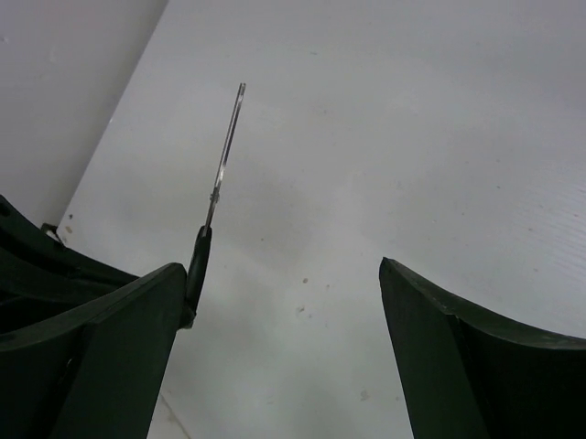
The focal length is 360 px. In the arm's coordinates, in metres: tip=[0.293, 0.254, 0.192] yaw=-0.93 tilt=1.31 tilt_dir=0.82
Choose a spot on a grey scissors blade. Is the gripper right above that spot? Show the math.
Grey scissors blade: at (214, 197)
Where the gripper would land: (410, 312)
Gap right in the picture ≈ -0.207 m
Gap up in the picture ≈ 0.148 m
Picture right, in the arm's axes = (cos(yaw), sin(yaw)) = (cos(-0.93), sin(-0.93)) = (0.598, -0.802)
Picture up, in the arm's axes = (-sin(yaw), cos(yaw)) = (0.802, 0.598)
Move = gap right · picture right + gap up · picture up = -0.207 · (0.598, -0.802) + 0.148 · (0.802, 0.598) = (-0.005, 0.255) m
Target = tip + move = (0.293, 0.254) + (-0.005, 0.255) = (0.288, 0.509) m
Distance to move = √((-0.005)² + 0.255²) = 0.255 m
Lined up (within 0.02 m)? 0.255 ≥ 0.02, so no
